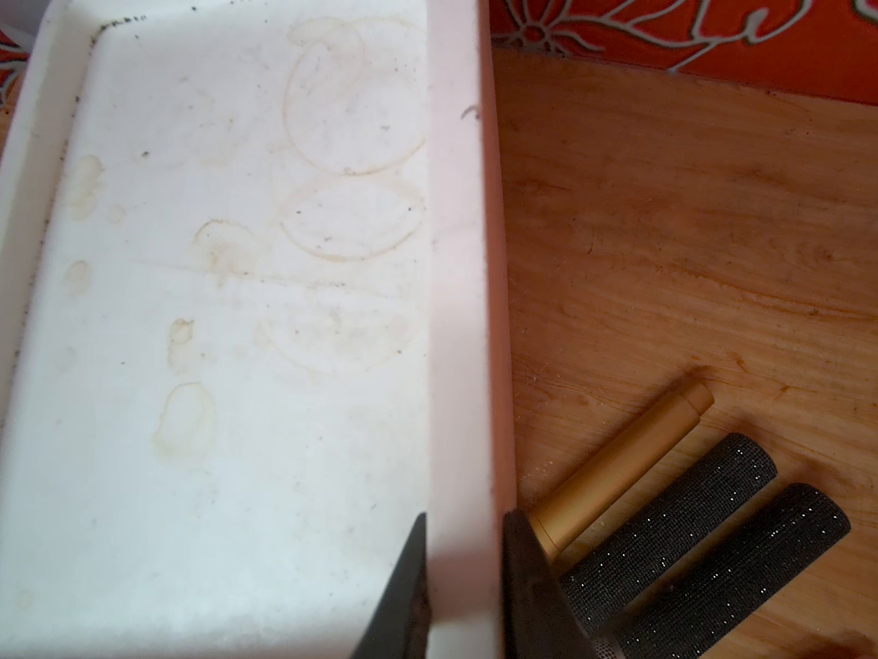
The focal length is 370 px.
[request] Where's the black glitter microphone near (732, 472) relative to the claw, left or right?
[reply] right
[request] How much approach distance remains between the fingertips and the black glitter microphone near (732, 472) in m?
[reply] 0.150
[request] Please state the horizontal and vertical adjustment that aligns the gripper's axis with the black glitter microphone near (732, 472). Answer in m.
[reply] 0.202 to the right, then 0.139 down
